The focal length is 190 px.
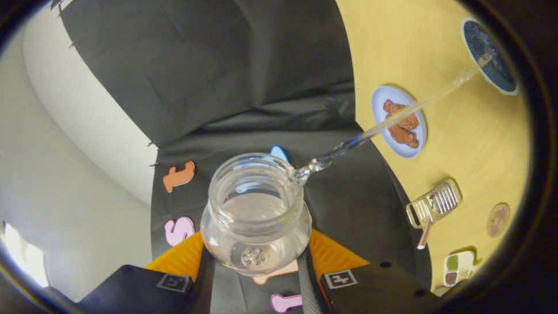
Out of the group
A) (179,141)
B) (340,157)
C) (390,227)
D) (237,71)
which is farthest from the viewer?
(179,141)

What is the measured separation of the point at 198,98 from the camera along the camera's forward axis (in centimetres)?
107.4

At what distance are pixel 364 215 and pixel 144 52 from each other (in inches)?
56.40

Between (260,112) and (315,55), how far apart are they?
53.2cm

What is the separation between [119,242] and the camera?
123.3 centimetres

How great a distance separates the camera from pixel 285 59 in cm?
91.7

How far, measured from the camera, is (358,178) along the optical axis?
0.735 m

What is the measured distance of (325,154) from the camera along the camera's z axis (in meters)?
0.850

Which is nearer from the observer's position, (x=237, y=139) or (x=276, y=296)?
(x=276, y=296)

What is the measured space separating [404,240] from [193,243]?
0.741 m

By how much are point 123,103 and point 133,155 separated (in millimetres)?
676

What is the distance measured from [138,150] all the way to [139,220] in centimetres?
103.1

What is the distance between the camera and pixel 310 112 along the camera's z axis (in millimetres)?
1036

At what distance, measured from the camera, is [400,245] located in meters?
0.523

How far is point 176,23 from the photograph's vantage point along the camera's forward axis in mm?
615

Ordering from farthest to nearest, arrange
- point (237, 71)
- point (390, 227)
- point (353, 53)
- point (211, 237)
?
1. point (237, 71)
2. point (390, 227)
3. point (353, 53)
4. point (211, 237)

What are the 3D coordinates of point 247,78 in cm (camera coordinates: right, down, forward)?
(-17.3, -52.2, 99.7)

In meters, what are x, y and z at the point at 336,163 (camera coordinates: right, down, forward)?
(0.256, 0.031, 0.811)

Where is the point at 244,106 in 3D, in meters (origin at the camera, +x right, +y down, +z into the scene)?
(-0.214, -0.373, 1.165)

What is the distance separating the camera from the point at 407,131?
403 mm

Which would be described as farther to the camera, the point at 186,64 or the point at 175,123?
the point at 175,123

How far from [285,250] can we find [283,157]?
83.9 cm
